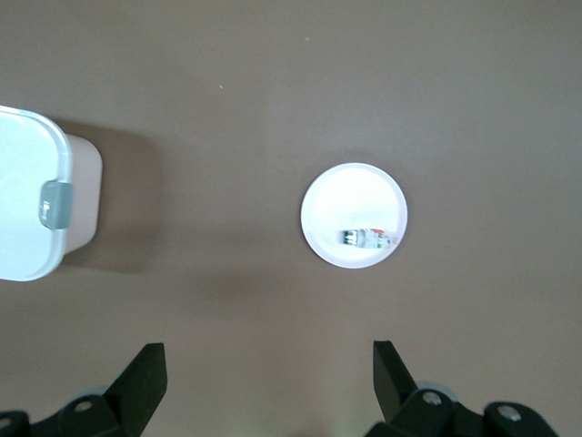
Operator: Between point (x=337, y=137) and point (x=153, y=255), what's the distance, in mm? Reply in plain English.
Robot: approx 394 mm
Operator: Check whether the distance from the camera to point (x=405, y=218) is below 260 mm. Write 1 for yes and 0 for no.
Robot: 0
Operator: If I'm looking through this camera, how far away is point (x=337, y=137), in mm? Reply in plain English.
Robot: I'd say 614 mm.
